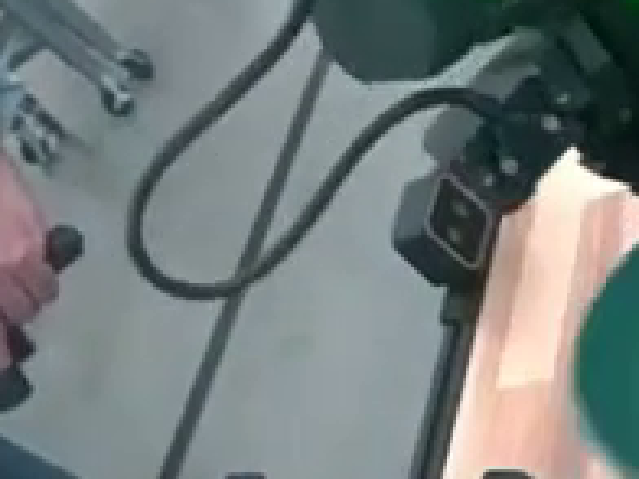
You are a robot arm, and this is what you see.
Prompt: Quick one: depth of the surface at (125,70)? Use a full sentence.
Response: In camera coordinates, the surface at (125,70) has a depth of 382 centimetres.

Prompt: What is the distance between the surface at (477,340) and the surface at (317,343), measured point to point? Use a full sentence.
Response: The Euclidean distance from the surface at (477,340) to the surface at (317,343) measures 159 centimetres.

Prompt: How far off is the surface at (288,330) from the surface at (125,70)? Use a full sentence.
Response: A straight line from the surface at (125,70) to the surface at (288,330) would be 188 centimetres long.

